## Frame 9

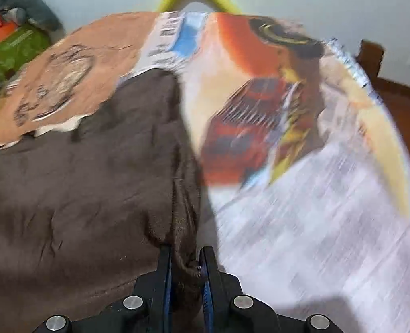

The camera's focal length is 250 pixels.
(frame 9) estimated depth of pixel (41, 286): 4.5 inches
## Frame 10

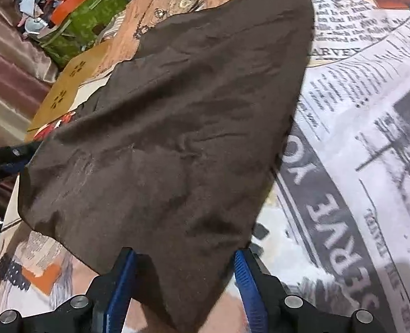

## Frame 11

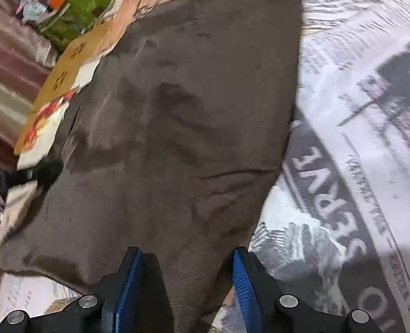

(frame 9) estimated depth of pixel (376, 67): 20.7 inches
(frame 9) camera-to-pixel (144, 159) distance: 6.4 inches
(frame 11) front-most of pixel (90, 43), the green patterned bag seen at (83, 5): pixel (90, 43)
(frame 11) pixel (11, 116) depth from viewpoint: 47.9 inches
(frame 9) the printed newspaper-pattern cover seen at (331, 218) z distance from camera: 5.2 inches
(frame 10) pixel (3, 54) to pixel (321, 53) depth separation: 40.2 inches
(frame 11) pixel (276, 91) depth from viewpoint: 5.4 inches
